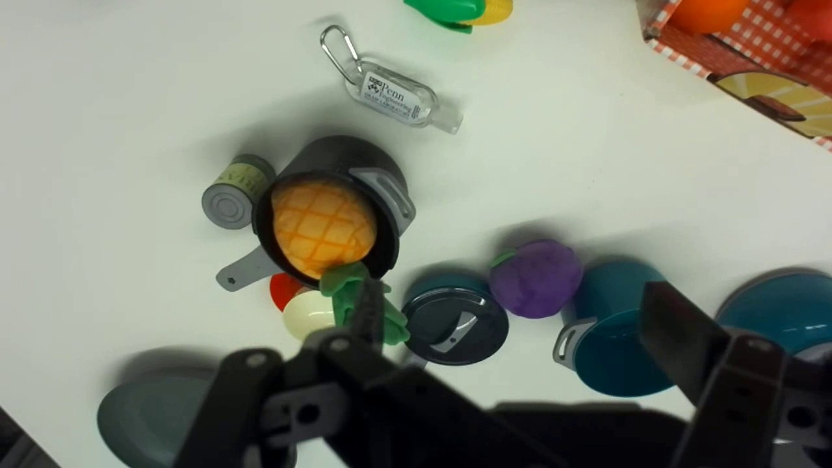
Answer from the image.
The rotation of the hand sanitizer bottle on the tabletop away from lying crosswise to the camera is 29°.
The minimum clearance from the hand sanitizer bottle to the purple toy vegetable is 12 cm.
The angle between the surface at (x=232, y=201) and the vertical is 89°.
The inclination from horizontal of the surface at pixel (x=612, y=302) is 84°.
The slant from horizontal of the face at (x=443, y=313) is 3°.
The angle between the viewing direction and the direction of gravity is 33°.
